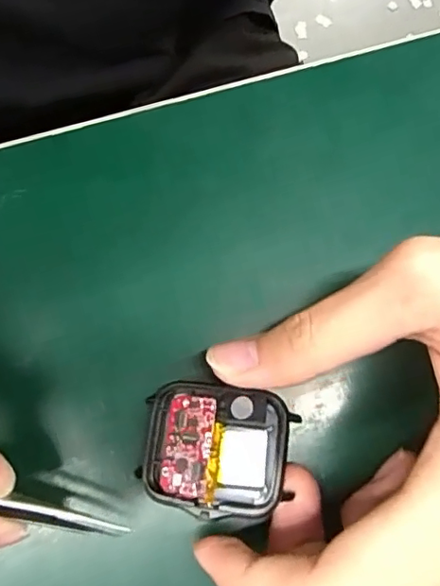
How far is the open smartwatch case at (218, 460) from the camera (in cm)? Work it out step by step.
Endpoints: (144, 451), (287, 451)
Actual size ≈ 4.5 cm
Size in the image = 287 - 144 = 143 px
Focal length ≈ 540 px
Depth = focal length × actual size / size in the image = 540 × 4.5 / 143 = 17.0 cm
